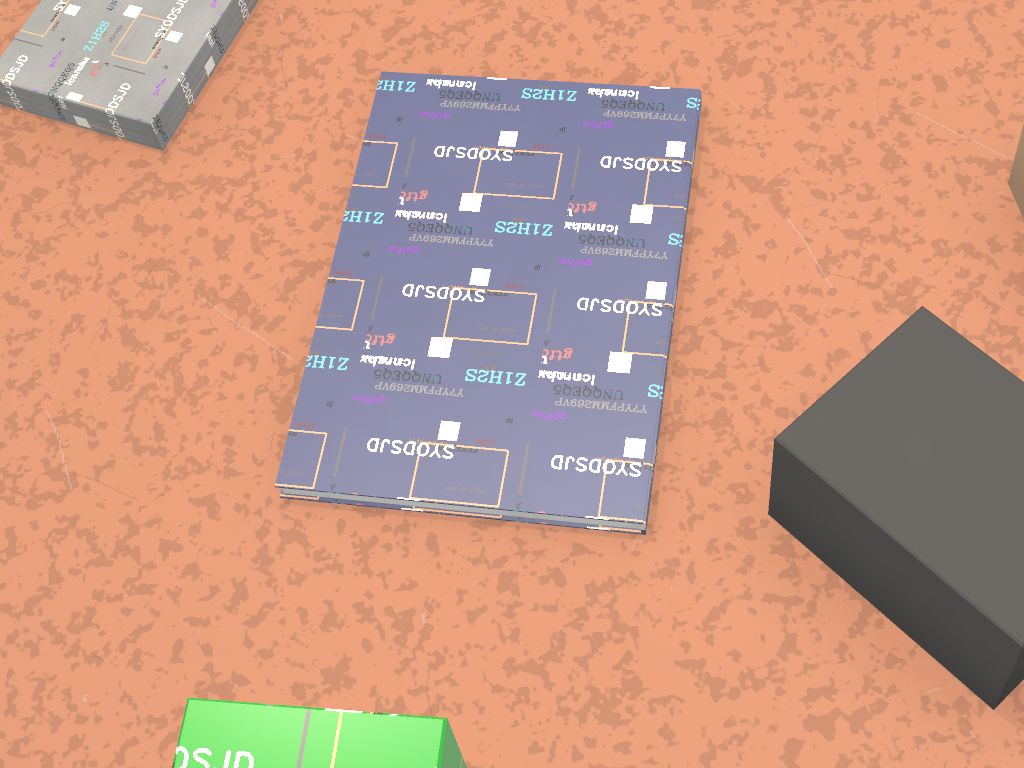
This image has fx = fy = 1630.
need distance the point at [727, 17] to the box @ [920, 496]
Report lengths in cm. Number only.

31.3

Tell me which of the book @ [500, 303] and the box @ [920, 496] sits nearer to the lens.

box

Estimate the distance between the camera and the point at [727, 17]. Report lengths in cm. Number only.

80.9

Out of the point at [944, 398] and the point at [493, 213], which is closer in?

point at [944, 398]

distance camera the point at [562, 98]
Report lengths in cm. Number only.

77.9

